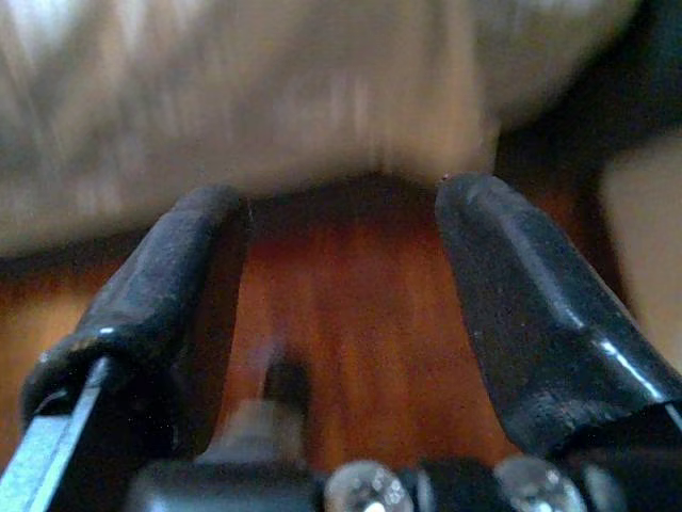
Question: is pixel column 55, row 80 further away than 160mm from cam
Answer: Yep

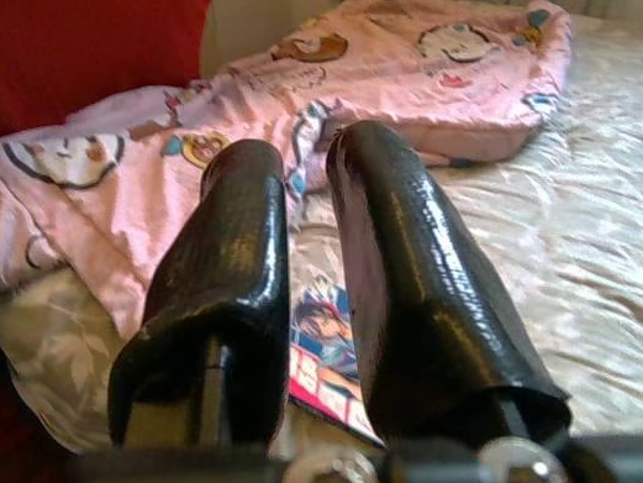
Question: is pixel column 19, row 203 further away than 1200mm from cam
Answer: Nope

